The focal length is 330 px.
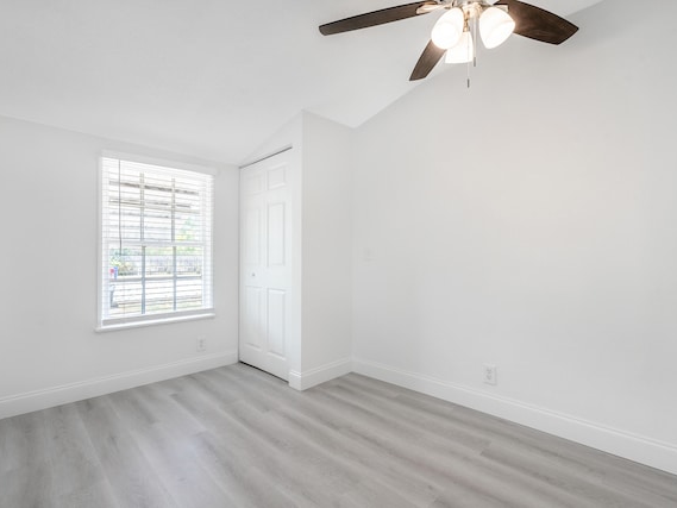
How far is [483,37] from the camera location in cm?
162

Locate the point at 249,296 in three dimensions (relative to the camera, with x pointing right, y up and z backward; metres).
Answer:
(-0.98, -0.47, -3.64)

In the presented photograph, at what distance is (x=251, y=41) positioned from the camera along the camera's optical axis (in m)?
2.20

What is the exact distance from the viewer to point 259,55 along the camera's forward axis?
2331 mm

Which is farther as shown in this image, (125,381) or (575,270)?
(125,381)

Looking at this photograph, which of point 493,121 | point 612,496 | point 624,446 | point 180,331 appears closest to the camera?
point 612,496

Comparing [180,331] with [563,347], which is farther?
[180,331]

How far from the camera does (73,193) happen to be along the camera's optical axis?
2704mm

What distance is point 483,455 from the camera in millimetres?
2043

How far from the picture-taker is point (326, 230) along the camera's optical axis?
3.28 meters

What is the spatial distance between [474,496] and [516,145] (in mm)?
2267

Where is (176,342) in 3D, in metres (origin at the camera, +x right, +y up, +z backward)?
(-1.62, -0.88, -3.29)

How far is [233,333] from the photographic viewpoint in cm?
373

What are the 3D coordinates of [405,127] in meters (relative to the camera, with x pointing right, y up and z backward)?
(0.62, 1.18, -3.15)

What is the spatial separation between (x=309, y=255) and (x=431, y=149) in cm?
143

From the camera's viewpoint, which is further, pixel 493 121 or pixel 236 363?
pixel 236 363

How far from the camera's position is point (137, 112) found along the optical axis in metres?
2.64

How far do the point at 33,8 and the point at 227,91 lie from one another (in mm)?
1148

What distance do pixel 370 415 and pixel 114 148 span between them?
314 centimetres

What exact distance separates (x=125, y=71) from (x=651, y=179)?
11.1ft

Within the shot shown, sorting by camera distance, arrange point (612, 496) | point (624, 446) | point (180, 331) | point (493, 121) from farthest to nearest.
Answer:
point (180, 331)
point (493, 121)
point (624, 446)
point (612, 496)

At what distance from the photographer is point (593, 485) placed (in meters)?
1.79

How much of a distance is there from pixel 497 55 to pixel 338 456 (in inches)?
120
